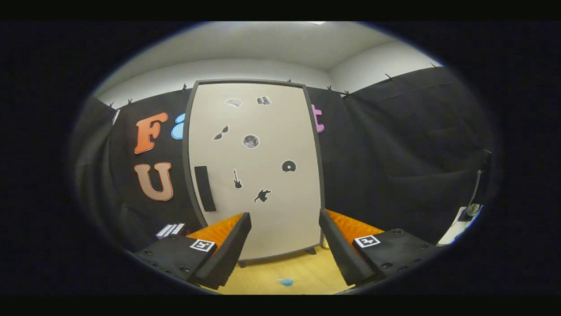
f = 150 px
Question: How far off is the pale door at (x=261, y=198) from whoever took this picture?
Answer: 14.3 inches

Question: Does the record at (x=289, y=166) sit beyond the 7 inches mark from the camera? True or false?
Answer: true

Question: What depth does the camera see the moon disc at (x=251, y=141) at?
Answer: 14.7 inches

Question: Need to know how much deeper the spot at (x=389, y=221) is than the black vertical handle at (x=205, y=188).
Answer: 22.4 inches

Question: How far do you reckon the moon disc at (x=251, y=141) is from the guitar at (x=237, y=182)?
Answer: 4.9 inches

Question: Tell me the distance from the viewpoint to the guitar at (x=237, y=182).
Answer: 13.6 inches

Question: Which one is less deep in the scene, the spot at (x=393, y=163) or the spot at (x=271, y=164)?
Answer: the spot at (x=271, y=164)

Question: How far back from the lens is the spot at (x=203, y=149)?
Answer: 12.8 inches

